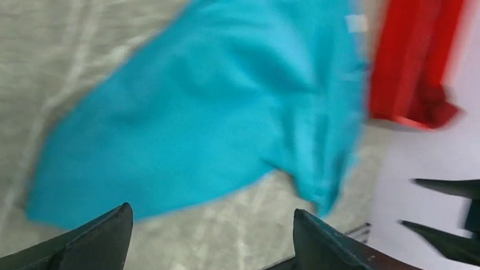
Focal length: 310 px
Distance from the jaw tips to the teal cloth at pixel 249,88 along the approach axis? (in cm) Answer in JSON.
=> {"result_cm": 20.1}
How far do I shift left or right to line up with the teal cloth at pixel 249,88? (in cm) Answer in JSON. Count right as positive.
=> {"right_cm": 3.0}
